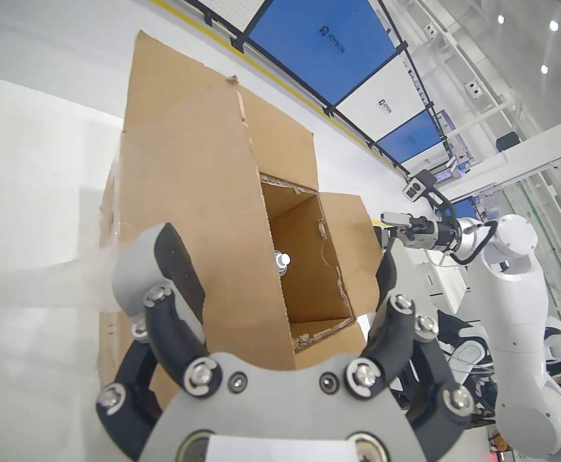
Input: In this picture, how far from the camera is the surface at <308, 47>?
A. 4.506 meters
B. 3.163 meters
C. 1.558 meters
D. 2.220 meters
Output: D
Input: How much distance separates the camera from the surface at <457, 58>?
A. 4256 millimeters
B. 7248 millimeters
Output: A
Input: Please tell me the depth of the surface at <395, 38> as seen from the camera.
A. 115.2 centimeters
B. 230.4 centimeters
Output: B
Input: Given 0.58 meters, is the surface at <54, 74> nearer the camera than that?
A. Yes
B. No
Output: B
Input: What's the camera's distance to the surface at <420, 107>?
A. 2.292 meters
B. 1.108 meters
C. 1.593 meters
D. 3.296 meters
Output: D
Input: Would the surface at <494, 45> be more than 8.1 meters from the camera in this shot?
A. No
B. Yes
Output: A
